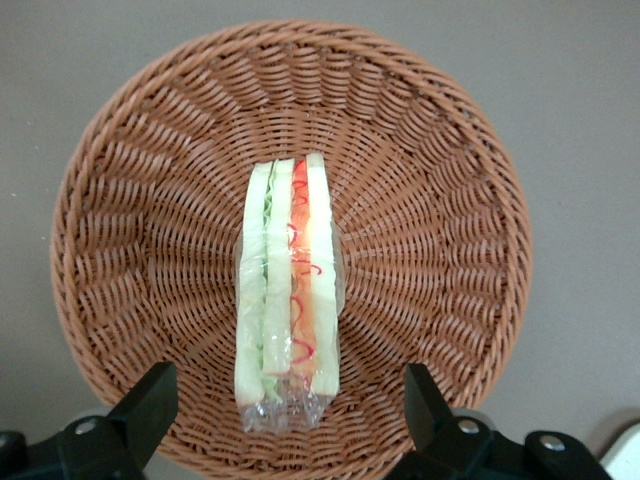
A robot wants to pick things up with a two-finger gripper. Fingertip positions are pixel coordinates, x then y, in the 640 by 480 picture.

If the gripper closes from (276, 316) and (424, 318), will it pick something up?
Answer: No

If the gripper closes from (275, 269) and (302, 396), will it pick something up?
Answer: No

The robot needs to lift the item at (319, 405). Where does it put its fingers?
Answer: [[205, 314], [370, 295]]

